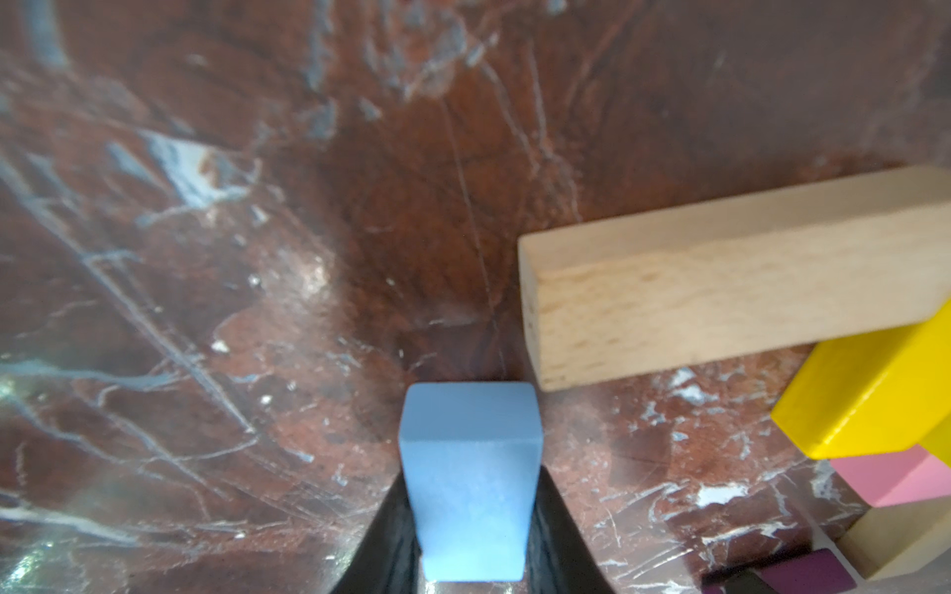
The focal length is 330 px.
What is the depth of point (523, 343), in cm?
7.5
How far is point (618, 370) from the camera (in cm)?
6.1
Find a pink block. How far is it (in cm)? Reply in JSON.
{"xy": [867, 471], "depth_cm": 10.5}
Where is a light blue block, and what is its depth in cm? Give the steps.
Location: (470, 427)
Edges: (405, 481), (537, 481)
Size in the image = 537 − 405 = 132 px
True size ≈ 2.9 cm
Distance = focal length × true size / size in the image = 330 × 2.9 / 132 = 7.2 cm
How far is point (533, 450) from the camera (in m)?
0.068
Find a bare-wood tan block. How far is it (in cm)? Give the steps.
Location: (718, 279)
Edges: (727, 198), (756, 351)
Size in the image = √((756 − 727)² + (351 − 198)²) = 156 px
True size ≈ 2.7 cm
Distance = focal length × true size / size in the image = 330 × 2.7 / 156 = 5.7 cm
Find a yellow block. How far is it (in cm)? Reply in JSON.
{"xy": [867, 397], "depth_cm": 7.5}
